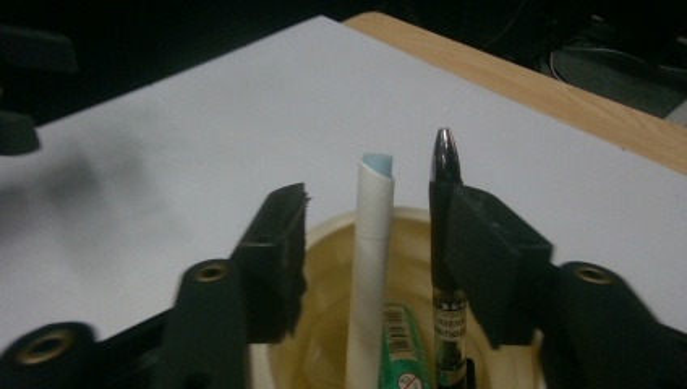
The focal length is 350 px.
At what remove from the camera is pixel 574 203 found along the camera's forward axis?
250 mm

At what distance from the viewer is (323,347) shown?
0.171m

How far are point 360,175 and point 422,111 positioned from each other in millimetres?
237

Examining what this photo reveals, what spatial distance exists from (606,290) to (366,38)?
0.435m

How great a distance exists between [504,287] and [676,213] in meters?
0.260

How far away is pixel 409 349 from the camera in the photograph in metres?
0.150

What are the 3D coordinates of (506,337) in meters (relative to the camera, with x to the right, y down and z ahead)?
(0.033, 0.029, 0.071)

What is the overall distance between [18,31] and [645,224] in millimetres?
451

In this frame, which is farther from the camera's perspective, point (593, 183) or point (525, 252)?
point (593, 183)

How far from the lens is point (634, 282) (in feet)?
0.684

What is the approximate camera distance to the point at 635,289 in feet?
0.676

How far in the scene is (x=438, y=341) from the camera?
0.129 metres

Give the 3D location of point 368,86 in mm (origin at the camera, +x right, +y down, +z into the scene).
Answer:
(27, -112, 369)

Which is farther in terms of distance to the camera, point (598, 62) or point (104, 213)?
point (598, 62)

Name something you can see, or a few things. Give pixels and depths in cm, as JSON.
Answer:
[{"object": "white pen", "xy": [371, 268], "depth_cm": 12.3}]

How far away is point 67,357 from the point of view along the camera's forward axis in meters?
0.054

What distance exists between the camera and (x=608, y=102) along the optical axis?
357mm

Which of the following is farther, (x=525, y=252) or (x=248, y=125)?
(x=248, y=125)
